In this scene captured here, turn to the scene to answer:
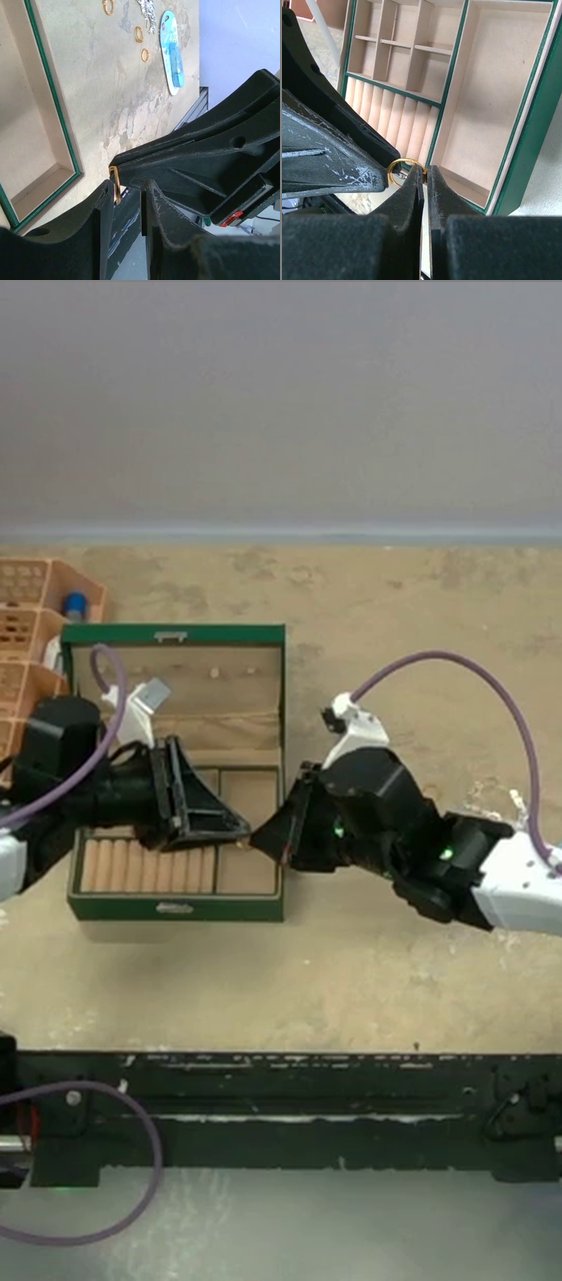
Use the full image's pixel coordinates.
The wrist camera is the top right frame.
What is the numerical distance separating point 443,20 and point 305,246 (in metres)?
0.220

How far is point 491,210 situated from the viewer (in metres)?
0.187

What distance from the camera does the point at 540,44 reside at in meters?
0.157

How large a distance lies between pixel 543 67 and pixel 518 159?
0.064 metres

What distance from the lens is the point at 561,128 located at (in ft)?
0.672

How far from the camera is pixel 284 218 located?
3.4 cm

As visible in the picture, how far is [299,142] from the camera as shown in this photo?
12.9 centimetres

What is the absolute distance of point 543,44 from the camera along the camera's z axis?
0.508 feet

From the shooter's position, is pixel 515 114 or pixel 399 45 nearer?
pixel 515 114

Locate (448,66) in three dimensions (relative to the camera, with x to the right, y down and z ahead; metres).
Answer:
(0.022, -0.059, 0.202)

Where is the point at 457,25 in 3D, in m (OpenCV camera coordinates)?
(0.029, -0.094, 0.209)

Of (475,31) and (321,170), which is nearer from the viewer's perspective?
(321,170)

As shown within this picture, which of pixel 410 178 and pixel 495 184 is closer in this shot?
pixel 410 178

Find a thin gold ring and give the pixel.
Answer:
(405,170)

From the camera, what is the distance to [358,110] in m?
0.290

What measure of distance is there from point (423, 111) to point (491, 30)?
85 mm

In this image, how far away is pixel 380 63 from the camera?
0.268 metres

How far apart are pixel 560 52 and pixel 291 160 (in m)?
0.179
